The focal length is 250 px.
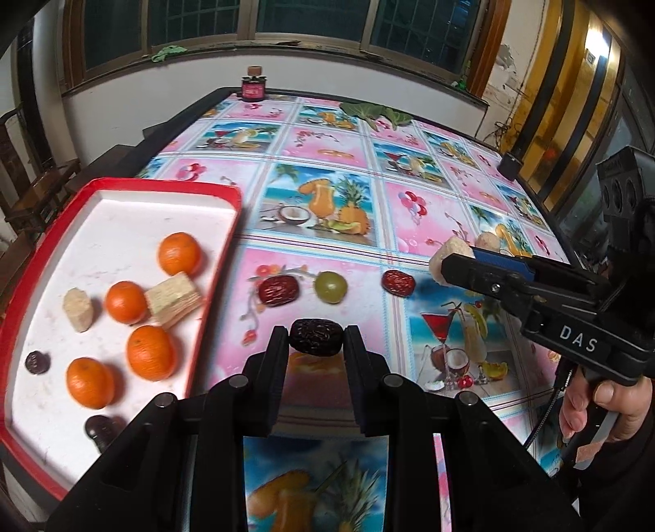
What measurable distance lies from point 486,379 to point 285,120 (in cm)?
50.8

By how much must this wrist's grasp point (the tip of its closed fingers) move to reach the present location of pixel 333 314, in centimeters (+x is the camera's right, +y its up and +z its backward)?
(1.5, -0.1, -6.3)

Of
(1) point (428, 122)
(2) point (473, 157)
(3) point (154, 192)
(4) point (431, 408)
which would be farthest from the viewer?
(1) point (428, 122)

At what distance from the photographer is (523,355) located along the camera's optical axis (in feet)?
0.61

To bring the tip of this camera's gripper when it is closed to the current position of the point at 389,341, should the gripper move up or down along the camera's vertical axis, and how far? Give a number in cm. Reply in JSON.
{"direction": "down", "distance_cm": 2.2}

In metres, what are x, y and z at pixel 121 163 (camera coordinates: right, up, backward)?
(-0.310, 0.169, -0.290)

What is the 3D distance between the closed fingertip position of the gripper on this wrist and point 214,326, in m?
0.09

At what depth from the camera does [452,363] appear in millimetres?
177

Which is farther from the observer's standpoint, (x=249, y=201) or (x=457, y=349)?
(x=249, y=201)

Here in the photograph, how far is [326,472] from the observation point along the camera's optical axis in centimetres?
12.0

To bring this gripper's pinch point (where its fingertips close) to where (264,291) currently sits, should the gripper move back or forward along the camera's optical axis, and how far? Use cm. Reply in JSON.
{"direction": "forward", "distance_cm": 5.0}

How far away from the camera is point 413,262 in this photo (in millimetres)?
239

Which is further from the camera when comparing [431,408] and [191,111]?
[191,111]

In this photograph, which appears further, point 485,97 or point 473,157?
point 485,97

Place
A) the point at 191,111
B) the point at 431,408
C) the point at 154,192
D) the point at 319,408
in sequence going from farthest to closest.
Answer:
the point at 191,111 > the point at 154,192 > the point at 319,408 > the point at 431,408

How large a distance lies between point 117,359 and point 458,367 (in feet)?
0.87

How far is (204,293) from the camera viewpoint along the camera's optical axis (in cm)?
18.2

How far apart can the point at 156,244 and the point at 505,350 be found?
0.35 metres

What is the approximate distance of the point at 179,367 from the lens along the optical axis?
0.472 feet

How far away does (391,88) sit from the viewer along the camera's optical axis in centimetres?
104.1

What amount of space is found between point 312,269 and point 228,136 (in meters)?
0.30

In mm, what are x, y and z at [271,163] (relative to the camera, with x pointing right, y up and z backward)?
(-58, 141, -314)

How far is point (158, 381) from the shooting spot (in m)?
0.13

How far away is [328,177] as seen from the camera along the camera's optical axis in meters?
0.31

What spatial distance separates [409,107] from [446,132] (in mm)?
772

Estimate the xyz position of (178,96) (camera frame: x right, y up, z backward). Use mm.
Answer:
(-774, 976, -1027)

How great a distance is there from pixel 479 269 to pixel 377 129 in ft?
1.43
